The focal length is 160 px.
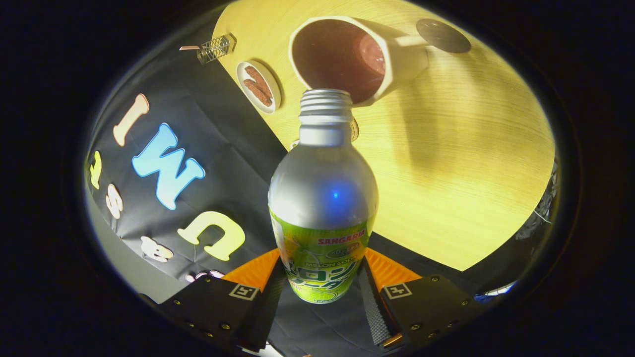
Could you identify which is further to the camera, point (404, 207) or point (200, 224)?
point (200, 224)

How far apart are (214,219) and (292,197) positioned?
73.8 centimetres

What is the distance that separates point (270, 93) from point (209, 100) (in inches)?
16.08

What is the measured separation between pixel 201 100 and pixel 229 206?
0.55 meters

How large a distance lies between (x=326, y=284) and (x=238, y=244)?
761 millimetres

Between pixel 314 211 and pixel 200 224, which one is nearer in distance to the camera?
pixel 314 211

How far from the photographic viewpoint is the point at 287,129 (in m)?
0.48

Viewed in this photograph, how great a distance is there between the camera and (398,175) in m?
0.29

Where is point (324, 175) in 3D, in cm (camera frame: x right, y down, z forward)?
(0.1, -0.5, 7.4)

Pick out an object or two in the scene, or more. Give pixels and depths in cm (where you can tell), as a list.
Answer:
- silver bottle [323, 193]: 7.2 cm
- dark round coaster [443, 35]
- pale wooden table [461, 163]: 16.5 cm
- white cup [347, 57]
- small white dish [258, 87]: 31.6 cm
- little clear wire holder [216, 48]

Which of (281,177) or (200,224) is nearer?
(281,177)

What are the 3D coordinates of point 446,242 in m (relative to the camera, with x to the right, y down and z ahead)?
(0.324, 0.173, 0.309)

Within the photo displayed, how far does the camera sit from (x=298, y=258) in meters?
0.09

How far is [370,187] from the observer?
83 mm

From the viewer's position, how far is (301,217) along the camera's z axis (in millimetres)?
74

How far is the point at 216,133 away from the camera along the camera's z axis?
529mm

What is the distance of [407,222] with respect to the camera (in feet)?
1.33

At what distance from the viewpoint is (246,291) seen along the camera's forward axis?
0.06 meters
